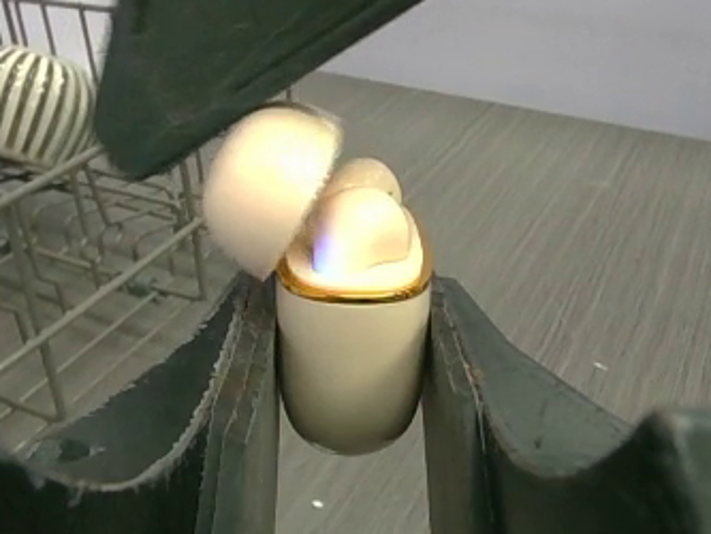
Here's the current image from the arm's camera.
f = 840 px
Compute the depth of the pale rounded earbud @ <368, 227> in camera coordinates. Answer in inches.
4.6
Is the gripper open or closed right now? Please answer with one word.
Closed
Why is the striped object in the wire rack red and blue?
It isn't red and blue; its stripes are pale and dark.
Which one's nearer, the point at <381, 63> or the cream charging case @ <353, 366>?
cream charging case @ <353, 366>
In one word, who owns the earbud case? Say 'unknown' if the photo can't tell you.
Unknown
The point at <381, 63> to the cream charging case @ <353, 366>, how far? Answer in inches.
32.4
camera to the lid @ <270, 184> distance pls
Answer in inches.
4.6
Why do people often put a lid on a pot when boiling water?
A lid traps heat, so the water boils faster.
